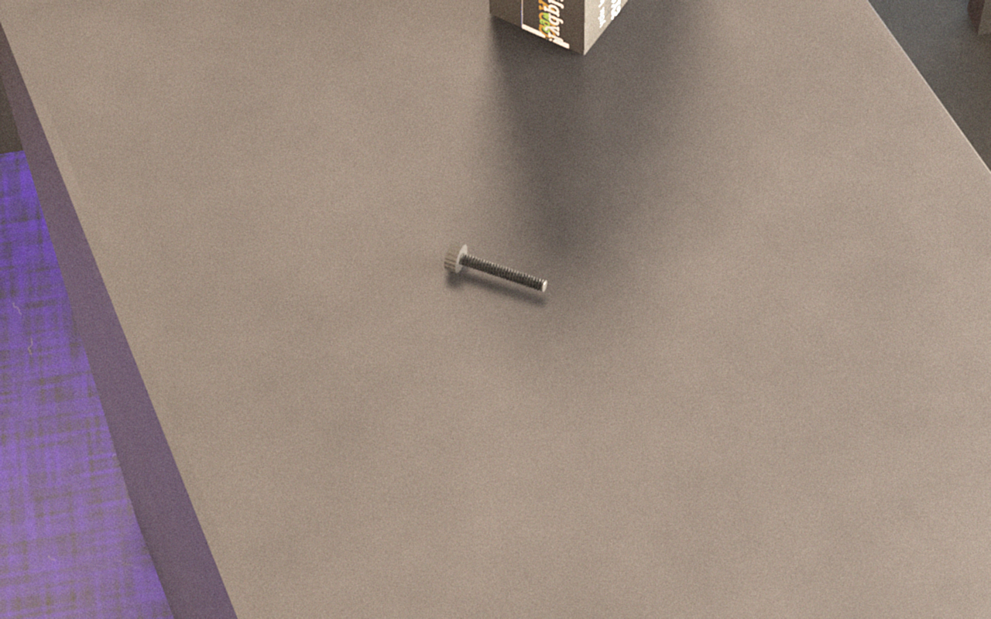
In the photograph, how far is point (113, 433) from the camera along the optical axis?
1.107 m

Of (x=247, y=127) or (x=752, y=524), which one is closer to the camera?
(x=752, y=524)

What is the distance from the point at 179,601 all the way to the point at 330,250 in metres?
0.364

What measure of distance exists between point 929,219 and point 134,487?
500 millimetres

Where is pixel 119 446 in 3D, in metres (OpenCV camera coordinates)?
(-0.183, 0.067, 1.087)

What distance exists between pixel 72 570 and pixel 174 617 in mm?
74

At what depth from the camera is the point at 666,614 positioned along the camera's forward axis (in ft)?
2.084

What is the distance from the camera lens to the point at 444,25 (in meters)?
0.769

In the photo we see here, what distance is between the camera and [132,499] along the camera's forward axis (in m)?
1.180

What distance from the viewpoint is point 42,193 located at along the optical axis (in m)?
0.927

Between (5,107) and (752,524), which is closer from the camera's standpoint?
(752,524)

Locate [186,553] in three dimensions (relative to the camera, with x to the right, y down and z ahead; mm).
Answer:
(-111, 88, 803)

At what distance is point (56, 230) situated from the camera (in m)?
0.923

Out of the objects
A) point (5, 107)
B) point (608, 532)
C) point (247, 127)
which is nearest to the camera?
point (608, 532)

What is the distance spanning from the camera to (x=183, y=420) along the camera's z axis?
67.7 centimetres

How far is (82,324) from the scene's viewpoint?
1.006m

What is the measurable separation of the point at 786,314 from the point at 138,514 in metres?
0.544

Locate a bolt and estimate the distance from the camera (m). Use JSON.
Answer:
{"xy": [461, 259], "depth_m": 0.703}
